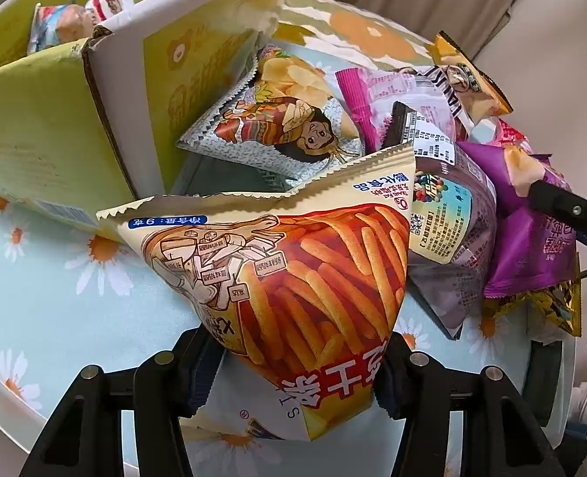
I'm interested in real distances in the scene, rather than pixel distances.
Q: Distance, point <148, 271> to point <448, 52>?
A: 32.2 centimetres
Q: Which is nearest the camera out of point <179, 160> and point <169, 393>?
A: point <169, 393>
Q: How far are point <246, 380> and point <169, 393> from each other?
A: 4.4 centimetres
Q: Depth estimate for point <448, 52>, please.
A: 19.0 centimetres
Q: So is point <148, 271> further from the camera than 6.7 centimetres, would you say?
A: yep
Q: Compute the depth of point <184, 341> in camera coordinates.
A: 8.4 centimetres
